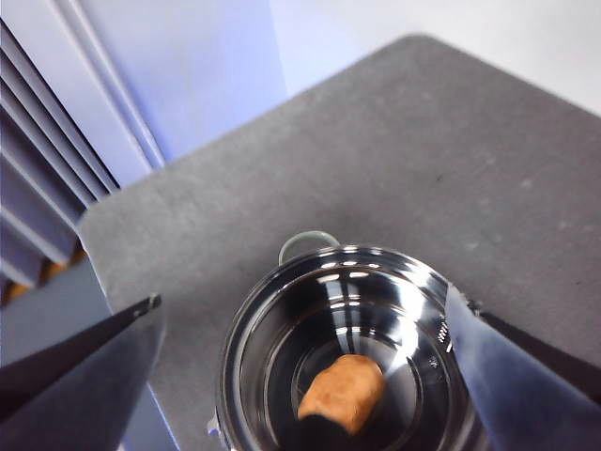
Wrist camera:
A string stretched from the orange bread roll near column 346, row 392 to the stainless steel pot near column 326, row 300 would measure 111 millimetres.
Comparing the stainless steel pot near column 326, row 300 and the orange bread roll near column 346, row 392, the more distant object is the stainless steel pot.
